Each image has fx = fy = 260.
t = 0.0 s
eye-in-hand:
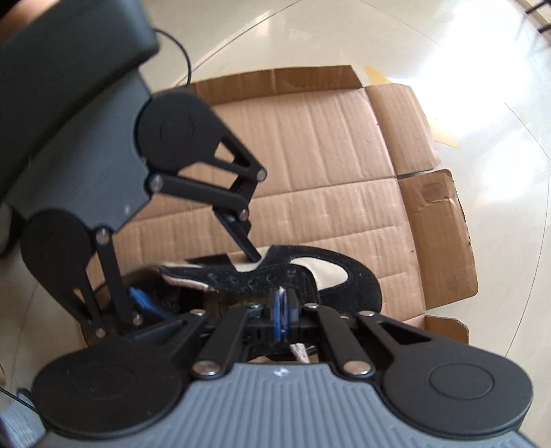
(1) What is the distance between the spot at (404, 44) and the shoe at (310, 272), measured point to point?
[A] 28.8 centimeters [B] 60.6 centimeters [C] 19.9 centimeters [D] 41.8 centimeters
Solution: [D]
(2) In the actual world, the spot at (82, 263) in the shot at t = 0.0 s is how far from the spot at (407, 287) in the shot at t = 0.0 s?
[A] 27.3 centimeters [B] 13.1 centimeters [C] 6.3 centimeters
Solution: [A]
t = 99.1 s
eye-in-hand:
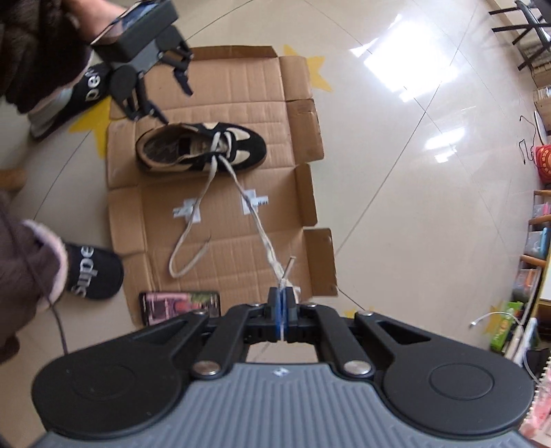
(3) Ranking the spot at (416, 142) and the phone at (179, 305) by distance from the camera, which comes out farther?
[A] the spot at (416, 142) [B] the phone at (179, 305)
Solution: [A]
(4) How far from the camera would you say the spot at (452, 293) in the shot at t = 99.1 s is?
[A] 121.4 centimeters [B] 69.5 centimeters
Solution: [B]
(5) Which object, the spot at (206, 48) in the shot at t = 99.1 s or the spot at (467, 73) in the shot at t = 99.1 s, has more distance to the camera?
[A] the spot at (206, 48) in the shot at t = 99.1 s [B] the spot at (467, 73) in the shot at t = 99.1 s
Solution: [B]
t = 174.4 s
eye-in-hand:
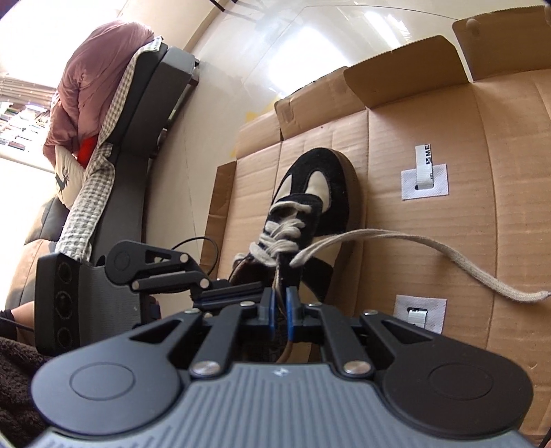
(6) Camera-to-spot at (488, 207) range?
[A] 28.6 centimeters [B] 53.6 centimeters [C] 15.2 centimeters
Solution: [C]
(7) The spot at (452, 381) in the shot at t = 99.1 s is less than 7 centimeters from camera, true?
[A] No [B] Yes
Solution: [B]
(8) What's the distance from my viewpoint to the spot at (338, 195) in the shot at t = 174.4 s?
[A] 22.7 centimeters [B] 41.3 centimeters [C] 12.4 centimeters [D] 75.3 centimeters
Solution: [A]
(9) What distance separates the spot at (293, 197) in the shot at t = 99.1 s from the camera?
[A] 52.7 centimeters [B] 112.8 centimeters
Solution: [A]
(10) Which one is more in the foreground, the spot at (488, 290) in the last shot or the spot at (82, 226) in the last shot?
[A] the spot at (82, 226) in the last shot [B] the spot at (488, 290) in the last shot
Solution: [B]
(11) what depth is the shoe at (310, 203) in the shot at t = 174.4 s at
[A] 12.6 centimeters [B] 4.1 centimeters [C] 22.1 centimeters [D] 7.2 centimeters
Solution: [C]
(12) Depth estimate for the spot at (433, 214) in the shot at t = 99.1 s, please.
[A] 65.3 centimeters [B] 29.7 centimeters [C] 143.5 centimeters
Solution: [A]
